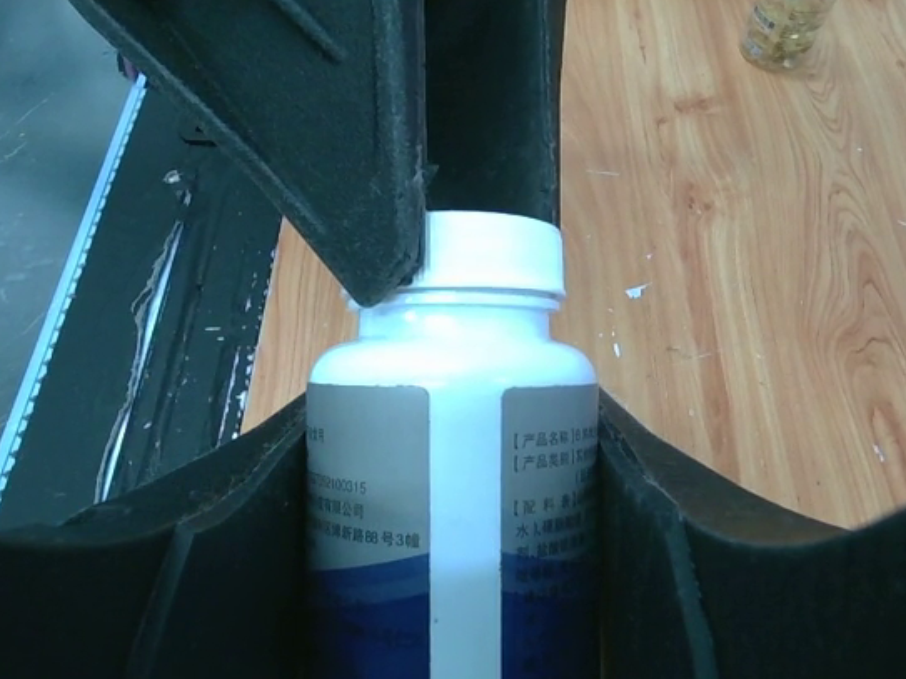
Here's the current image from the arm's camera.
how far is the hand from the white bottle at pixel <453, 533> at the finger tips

2.4 inches

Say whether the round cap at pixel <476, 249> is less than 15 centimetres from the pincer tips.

Yes

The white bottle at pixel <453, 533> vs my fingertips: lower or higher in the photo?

Lower

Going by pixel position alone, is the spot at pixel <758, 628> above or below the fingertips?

Below

